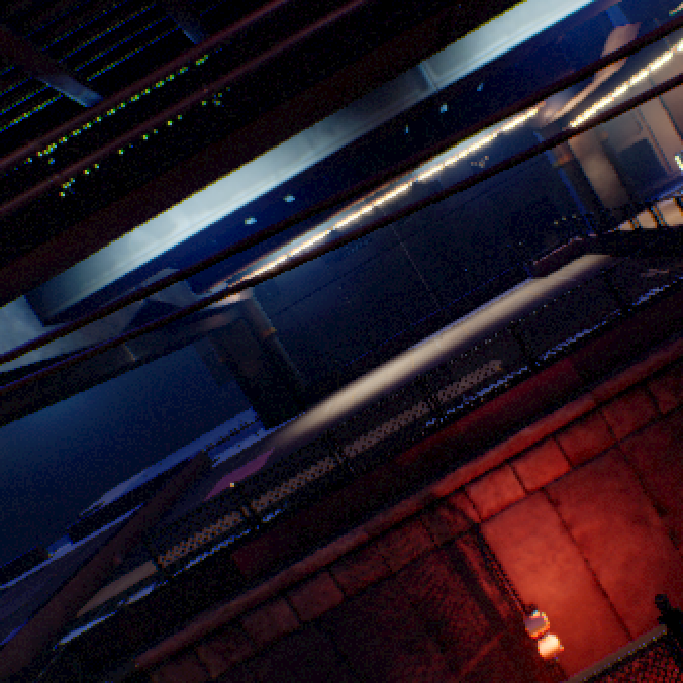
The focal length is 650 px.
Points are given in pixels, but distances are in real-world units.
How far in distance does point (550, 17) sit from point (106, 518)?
36029mm

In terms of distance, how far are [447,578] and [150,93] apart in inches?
473

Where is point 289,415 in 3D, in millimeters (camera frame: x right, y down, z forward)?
(-2602, 4002, 37372)

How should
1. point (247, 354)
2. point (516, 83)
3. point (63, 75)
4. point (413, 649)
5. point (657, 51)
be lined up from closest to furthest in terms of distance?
1. point (63, 75)
2. point (413, 649)
3. point (657, 51)
4. point (516, 83)
5. point (247, 354)

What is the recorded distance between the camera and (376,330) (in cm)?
4762

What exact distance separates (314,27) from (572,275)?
22489 millimetres

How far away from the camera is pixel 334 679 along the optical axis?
15.9 m

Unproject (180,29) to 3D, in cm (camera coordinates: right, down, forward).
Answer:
(-224, -451, 935)

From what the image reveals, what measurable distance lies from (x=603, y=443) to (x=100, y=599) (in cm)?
1772

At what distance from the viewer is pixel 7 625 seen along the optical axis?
28764mm

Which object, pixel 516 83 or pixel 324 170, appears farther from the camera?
pixel 516 83

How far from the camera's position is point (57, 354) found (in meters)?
15.7

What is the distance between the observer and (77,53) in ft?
28.9

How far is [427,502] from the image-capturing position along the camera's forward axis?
48.9ft

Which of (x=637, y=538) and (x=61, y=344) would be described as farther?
(x=61, y=344)

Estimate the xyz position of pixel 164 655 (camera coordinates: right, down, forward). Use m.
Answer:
(-3.86, 7.08, 15.95)

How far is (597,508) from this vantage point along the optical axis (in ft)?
48.6

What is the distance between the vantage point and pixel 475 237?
46288mm

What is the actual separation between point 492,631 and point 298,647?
179 inches

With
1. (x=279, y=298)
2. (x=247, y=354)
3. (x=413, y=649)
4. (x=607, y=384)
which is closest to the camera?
(x=607, y=384)

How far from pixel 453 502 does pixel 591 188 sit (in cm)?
2559

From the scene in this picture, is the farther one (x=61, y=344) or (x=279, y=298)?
(x=279, y=298)

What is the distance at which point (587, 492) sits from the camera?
1476cm
